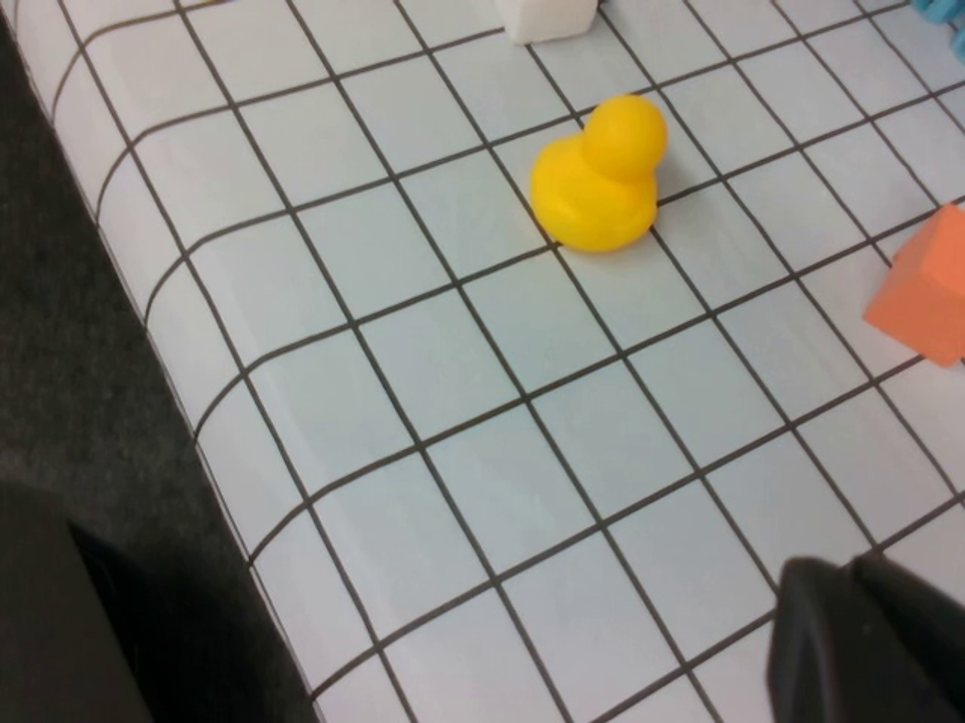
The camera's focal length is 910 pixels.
distance camera to the orange cube at (929, 294) - 38 cm
gripper opening for the yellow duck at (603, 178) - 5 cm
